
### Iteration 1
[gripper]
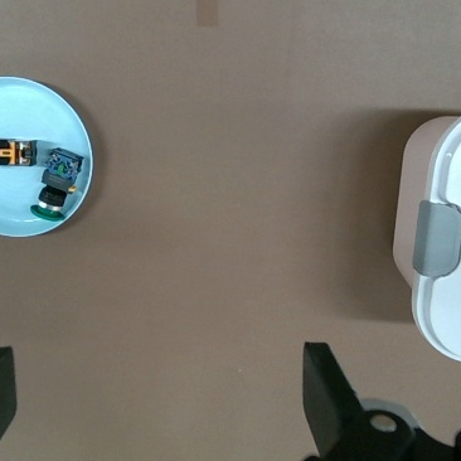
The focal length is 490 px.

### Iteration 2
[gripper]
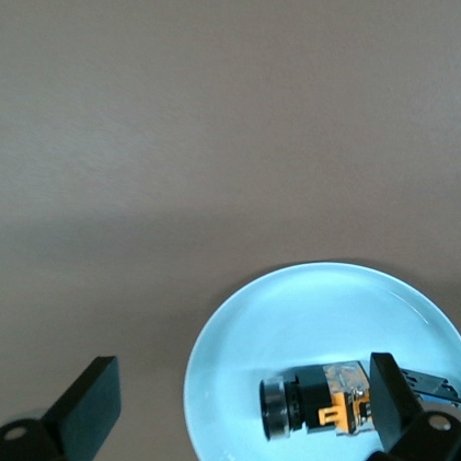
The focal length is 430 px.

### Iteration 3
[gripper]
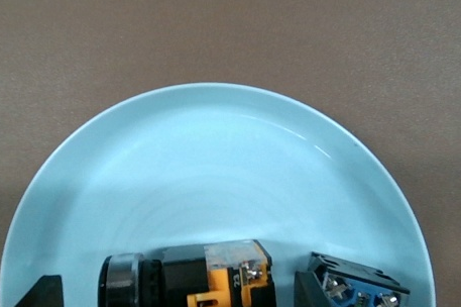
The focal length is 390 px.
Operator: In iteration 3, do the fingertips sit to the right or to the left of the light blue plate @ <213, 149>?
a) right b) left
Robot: b)
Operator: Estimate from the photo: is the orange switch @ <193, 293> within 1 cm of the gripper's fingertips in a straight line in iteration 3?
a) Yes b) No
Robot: b)
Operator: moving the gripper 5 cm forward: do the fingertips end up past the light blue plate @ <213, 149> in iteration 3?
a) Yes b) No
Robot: a)
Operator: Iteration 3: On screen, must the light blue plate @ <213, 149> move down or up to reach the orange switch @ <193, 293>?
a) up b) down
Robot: b)
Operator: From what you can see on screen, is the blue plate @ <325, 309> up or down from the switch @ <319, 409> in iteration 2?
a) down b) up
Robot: b)
